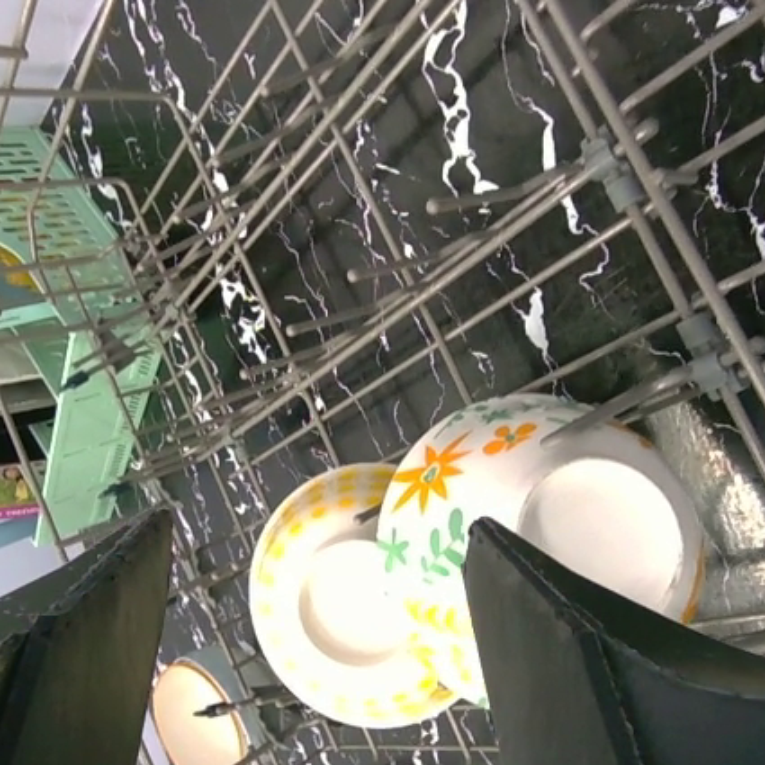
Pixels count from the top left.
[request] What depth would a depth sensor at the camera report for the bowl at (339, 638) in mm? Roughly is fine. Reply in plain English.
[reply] The camera is separated from the bowl at (339, 638) by 285 mm.
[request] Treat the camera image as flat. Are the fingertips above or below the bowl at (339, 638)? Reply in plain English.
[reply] In the camera image, the fingertips are above the bowl at (339, 638).
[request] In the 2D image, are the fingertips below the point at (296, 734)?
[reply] No.
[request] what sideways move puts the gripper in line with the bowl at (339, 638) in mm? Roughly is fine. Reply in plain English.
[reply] Measured sideways from the fingers, the position of the bowl at (339, 638) is 10 mm to the right.
